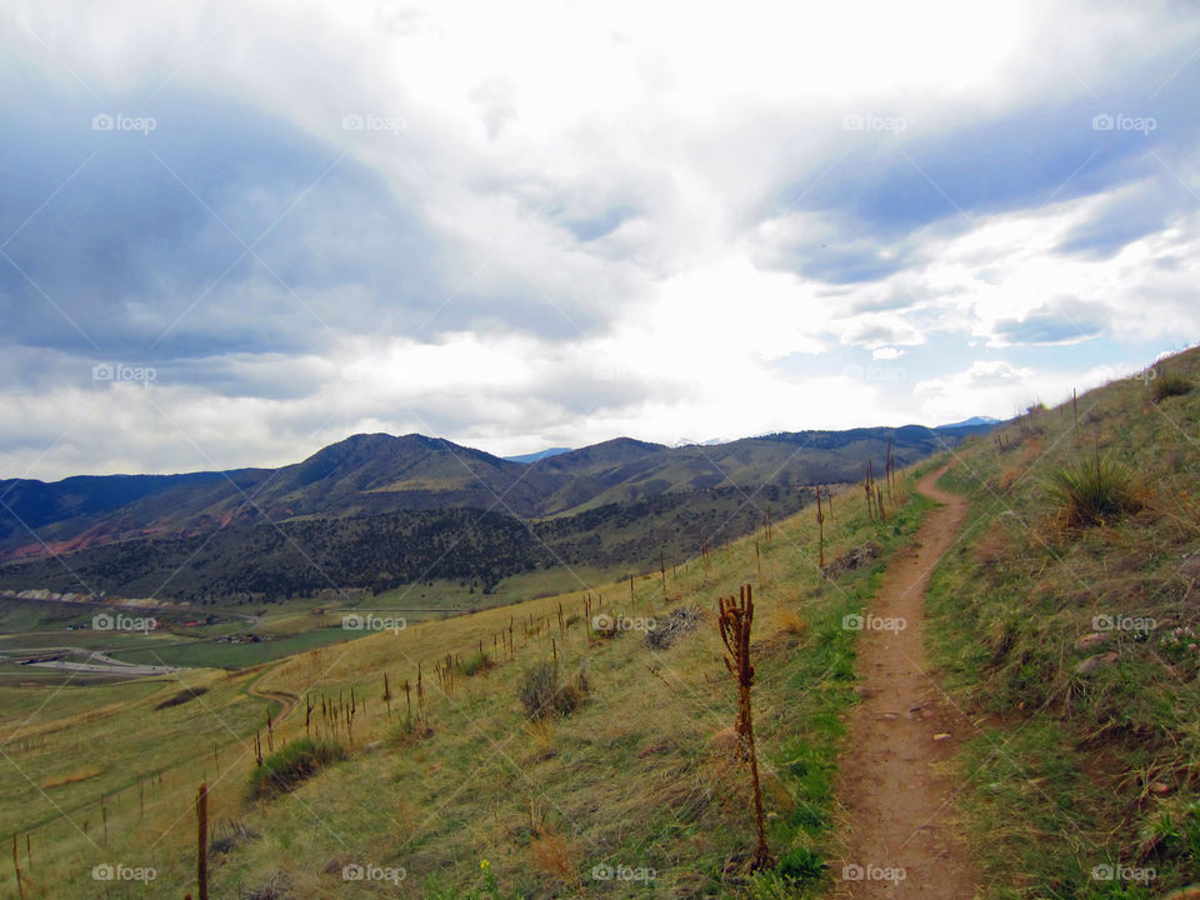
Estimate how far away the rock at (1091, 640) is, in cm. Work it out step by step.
Edges: (1075, 645), (1109, 635)
Actual span ≈ 35.0 cm
Apparent span = sqrt((1109 - 1075)^2 + (645 - 635)^2) = 35 px
Focal length ≈ 590 px
Distance = focal length * actual span / apparent span = 590 * 35.0 / 35 = 590.0 cm
